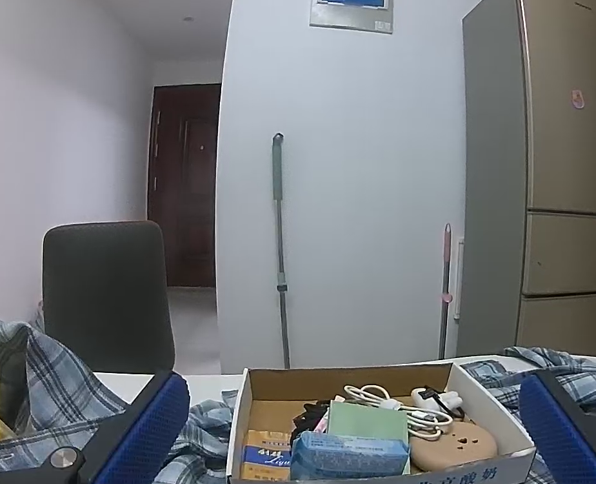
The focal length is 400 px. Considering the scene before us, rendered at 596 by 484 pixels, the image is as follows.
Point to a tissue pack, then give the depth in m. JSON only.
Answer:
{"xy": [348, 455], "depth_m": 0.238}

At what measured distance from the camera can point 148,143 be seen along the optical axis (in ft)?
13.091

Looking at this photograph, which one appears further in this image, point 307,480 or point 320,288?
point 320,288

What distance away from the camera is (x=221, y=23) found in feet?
9.867

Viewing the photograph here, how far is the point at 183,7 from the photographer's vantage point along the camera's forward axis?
8.727 ft

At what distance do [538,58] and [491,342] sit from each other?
94.4cm

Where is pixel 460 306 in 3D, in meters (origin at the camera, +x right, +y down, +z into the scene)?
(0.647, 0.259, 1.478)

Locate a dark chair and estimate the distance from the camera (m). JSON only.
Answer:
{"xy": [106, 293], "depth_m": 0.963}

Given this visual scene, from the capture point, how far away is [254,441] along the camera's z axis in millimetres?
306

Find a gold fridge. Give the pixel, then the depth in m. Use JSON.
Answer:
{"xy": [575, 171], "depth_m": 0.953}

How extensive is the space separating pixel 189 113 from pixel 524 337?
12.419 ft

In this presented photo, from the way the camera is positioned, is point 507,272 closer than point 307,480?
No

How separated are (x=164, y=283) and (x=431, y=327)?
103.6 centimetres

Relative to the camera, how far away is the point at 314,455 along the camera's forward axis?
238 mm

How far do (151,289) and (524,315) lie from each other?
1.063m

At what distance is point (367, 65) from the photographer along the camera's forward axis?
1.410 metres

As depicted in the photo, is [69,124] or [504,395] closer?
[504,395]

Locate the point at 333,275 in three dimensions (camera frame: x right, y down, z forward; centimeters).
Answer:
(13.1, 12.7, 148.3)

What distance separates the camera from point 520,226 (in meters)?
1.027

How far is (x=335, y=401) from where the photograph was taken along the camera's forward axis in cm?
33.0
